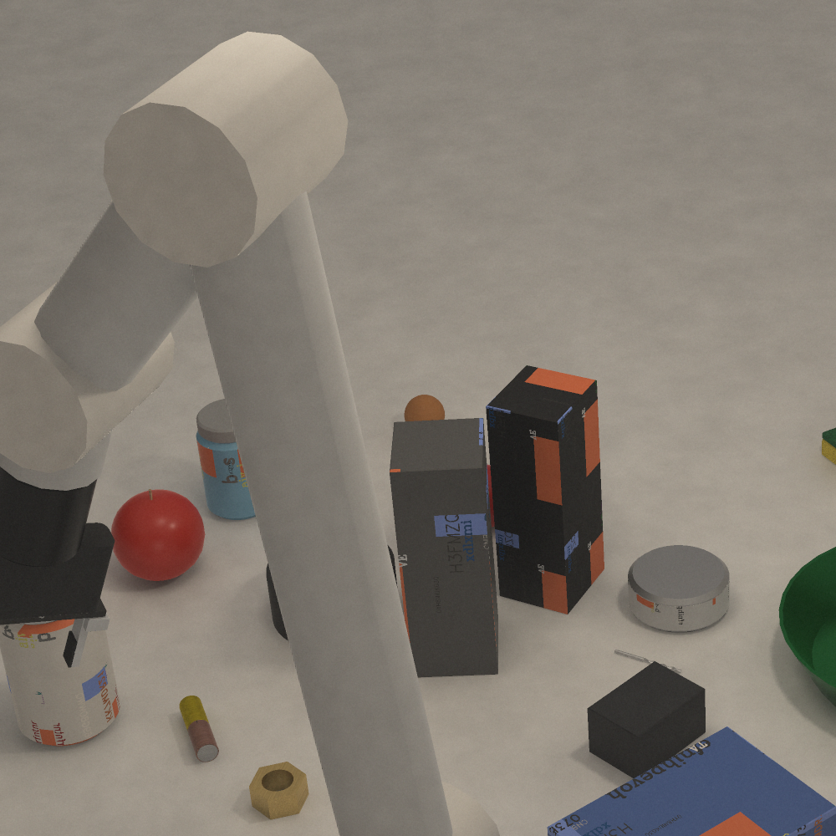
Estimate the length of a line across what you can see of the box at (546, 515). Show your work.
Physical size ≈ 20.9 cm
Edges: (540, 368), (550, 609)
Size in pixels = sqrt((550 - 540)^2 + (609 - 368)^2) = 241 px
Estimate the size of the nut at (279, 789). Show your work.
Physical size ≈ 4.4 cm
Edges: (251, 796), (307, 784)
Size in pixels = sqrt((307 - 251)^2 + (796 - 784)^2) = 57 px
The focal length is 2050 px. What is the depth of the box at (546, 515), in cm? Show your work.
Depth = focal length * physical size / size in pixels = 2050 * 20.9 / 241 = 177.8 cm
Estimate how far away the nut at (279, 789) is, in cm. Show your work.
Depth = focal length * physical size / size in pixels = 2050 * 4.4 / 57 = 158.2 cm
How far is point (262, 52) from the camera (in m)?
1.10
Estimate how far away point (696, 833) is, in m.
1.40
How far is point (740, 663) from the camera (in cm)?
167.0
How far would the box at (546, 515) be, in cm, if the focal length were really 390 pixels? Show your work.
Depth = focal length * physical size / size in pixels = 390 * 20.9 / 241 = 33.8 cm
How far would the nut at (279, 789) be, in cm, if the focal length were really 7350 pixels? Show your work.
Depth = focal length * physical size / size in pixels = 7350 * 4.4 / 57 = 567.4 cm
